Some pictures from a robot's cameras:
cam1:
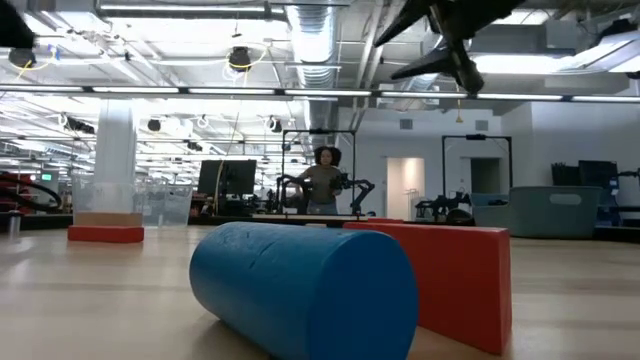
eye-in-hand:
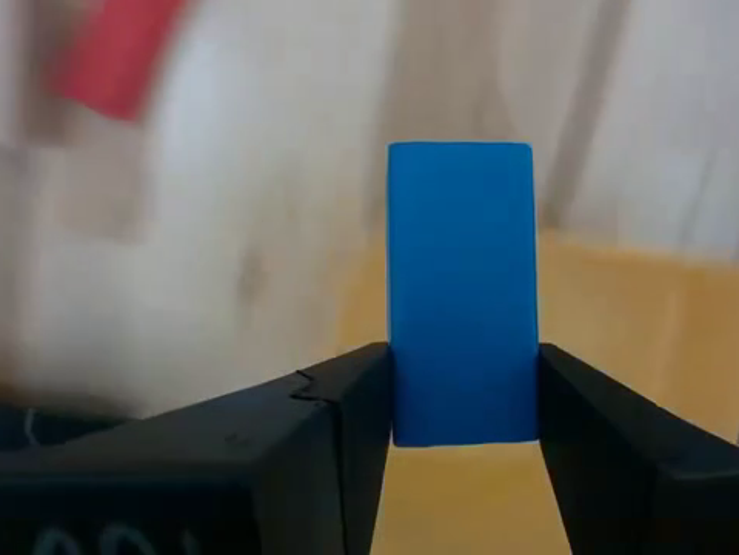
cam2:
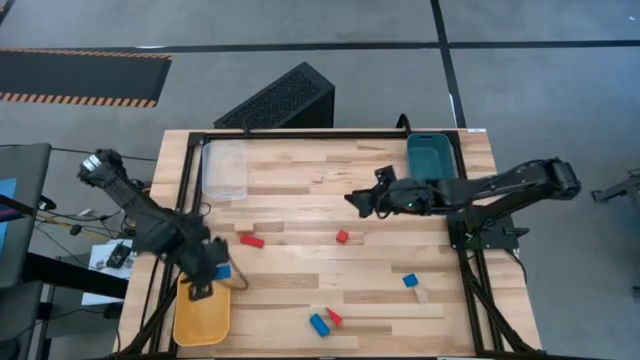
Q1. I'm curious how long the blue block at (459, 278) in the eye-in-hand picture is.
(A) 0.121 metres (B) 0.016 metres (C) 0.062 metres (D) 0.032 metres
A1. (C) 0.062 metres

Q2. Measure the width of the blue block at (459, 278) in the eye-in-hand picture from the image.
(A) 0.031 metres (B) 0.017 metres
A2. (A) 0.031 metres

